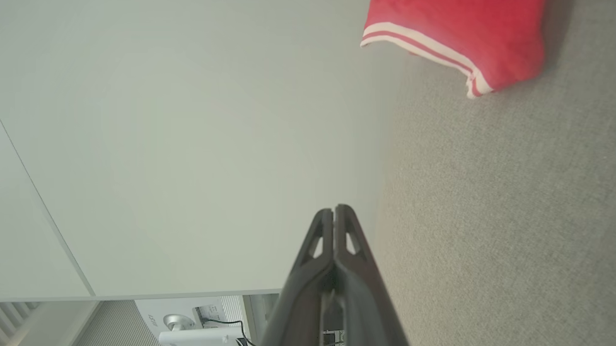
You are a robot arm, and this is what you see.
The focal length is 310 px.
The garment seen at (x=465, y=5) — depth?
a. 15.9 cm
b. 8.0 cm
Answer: a.
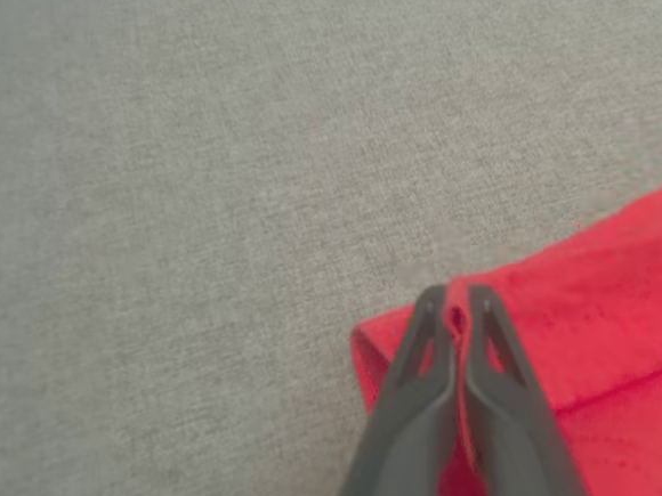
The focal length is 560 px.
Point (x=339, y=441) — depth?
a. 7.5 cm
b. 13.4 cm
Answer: b.
